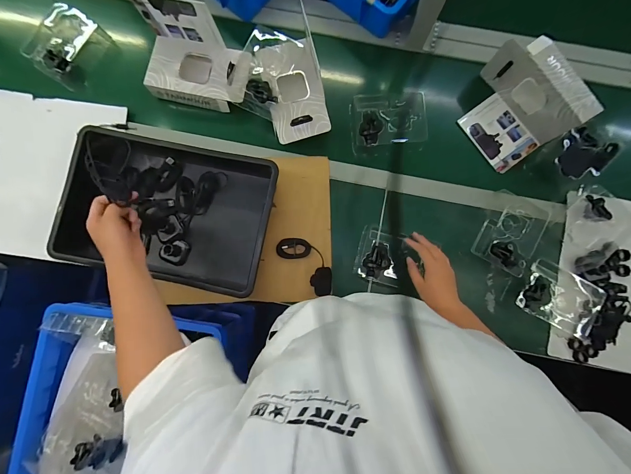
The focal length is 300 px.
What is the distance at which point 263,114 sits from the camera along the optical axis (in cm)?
65.7

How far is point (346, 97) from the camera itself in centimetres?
69.0

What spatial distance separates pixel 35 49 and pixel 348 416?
0.99 m

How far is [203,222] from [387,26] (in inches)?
24.16

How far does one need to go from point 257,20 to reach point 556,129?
28.73 inches

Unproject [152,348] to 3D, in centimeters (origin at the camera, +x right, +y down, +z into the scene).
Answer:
(-23.1, 15.7, 41.7)

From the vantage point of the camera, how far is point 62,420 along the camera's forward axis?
0.65m

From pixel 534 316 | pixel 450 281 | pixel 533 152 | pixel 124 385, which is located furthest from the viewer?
pixel 533 152

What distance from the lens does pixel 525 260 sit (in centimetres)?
62.2

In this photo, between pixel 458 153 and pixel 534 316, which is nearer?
pixel 534 316

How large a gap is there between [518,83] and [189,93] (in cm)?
72.7

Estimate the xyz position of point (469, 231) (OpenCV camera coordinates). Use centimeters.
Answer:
(33.8, -1.1, 64.9)

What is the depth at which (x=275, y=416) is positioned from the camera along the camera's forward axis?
0.21 meters

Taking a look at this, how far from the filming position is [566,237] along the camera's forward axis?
0.64 m

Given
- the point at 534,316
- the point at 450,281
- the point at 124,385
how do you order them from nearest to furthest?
the point at 124,385 → the point at 450,281 → the point at 534,316

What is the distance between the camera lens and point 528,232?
0.63 metres

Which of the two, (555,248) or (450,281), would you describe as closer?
(450,281)

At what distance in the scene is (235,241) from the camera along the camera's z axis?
67.8 cm

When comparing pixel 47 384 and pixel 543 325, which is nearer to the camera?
pixel 543 325

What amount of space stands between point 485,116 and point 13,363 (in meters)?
1.41

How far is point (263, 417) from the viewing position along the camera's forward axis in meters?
0.21

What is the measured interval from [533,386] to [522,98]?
0.66 m

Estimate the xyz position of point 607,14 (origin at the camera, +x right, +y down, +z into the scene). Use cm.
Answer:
(88.7, -67.5, 89.8)
